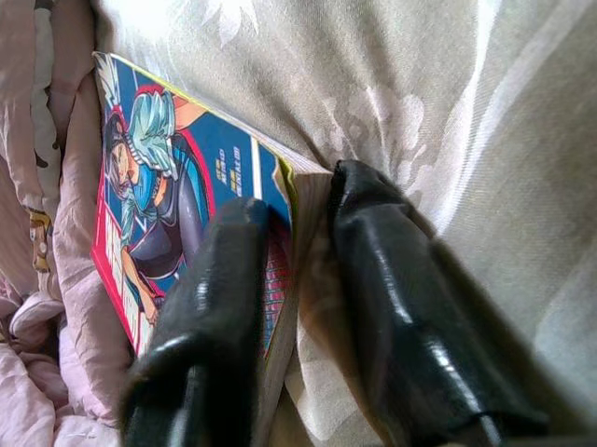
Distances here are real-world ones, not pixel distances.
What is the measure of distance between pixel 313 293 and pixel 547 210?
0.188 feet

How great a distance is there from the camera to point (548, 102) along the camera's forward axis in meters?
0.057

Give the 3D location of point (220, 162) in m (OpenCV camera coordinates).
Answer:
(-0.025, -0.018, 0.121)

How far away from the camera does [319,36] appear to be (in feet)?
0.306

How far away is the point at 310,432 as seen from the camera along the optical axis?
10.4cm

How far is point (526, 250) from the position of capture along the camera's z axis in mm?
62

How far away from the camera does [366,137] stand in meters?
0.091

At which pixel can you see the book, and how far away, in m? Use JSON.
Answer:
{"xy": [159, 167], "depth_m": 0.165}

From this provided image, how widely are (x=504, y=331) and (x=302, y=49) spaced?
81mm

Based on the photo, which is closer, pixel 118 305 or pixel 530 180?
pixel 530 180

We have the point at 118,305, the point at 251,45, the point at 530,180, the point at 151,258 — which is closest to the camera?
the point at 530,180

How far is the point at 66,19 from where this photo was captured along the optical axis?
0.288 metres

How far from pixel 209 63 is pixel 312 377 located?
10.5 cm

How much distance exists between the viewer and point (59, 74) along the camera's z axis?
0.946 feet

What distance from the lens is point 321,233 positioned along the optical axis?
0.100m

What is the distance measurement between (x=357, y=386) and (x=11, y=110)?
0.324m

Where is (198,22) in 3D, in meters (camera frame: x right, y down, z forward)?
(-0.036, -0.070, 0.133)

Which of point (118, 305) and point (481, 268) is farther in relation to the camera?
point (118, 305)
